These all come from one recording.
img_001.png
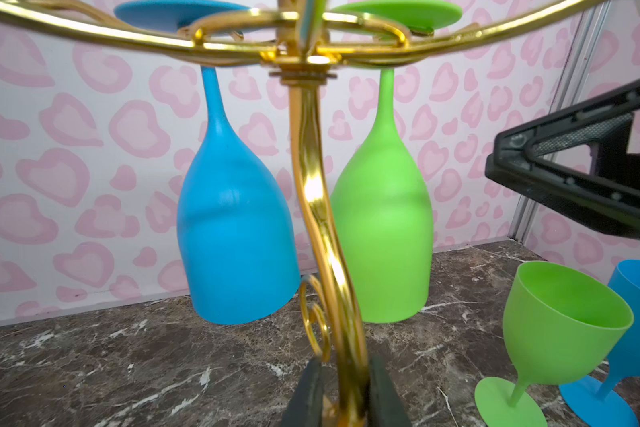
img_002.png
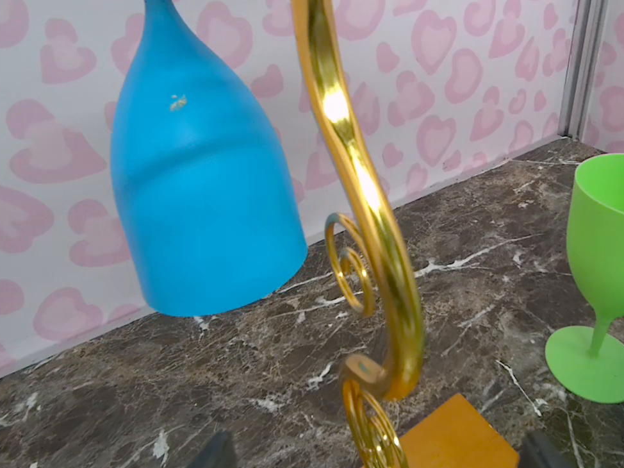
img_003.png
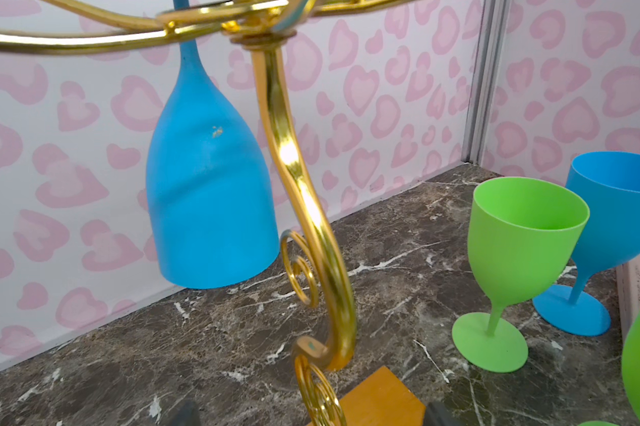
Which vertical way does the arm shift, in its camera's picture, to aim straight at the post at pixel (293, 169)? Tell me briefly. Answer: Up from the camera's view.
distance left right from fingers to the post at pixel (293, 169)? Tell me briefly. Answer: Maybe 0.3 centimeters left.
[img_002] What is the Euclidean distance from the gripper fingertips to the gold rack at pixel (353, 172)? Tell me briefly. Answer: Distance is 5.8 centimeters.
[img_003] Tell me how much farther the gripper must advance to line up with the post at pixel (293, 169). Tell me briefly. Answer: 3.1 centimeters.
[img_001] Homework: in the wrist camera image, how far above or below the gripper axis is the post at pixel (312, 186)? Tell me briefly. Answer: Approximately 5.8 centimeters up.
